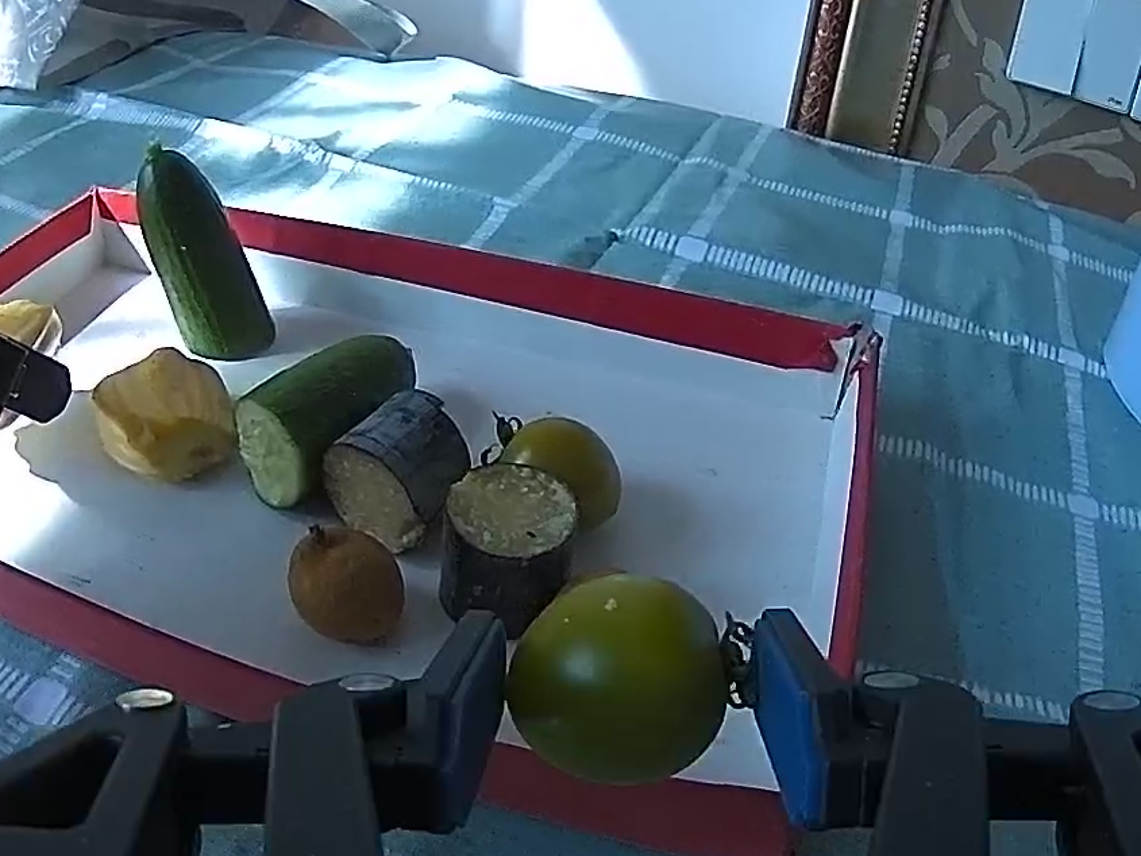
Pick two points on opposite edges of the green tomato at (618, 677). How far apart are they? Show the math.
True size ≈ 3.0 cm
Edge pixels: (618, 574), (618, 785)
Size in the image = 785 - 574 = 211 px
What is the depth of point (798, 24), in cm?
68.4
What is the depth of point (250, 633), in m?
0.248
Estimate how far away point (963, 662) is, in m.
0.274
